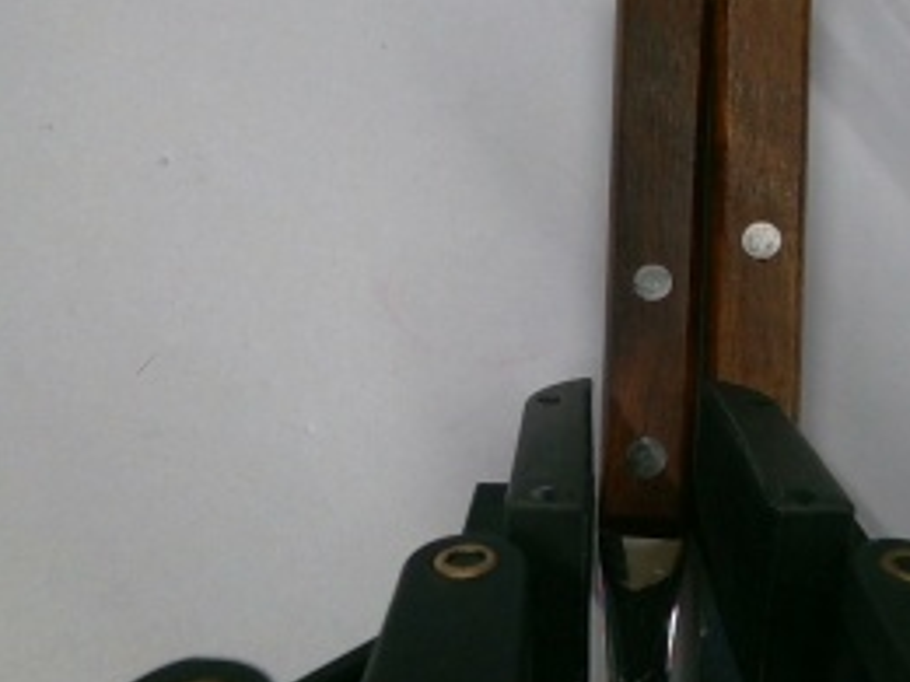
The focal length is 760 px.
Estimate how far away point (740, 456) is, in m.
0.077
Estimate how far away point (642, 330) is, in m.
0.099
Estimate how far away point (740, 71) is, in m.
0.120
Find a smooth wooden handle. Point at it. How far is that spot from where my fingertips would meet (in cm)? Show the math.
Where the fingertips would meet: pixel (630, 429), depth ≈ 11.2 cm
Smooth wooden handle: pixel (666, 229), depth ≈ 11.6 cm
Ahead = object depth − fingertip depth = 11.6 − 11.2 = 0.4 cm
Right of the fingertips ≈ 0.6 cm
Down from the fingertips ≈ -3.0 cm
Straight-line distance = √(ahead² + right² + down²) = √(0.4² + 0.6² + (-3.0)²) = 3.1 cm
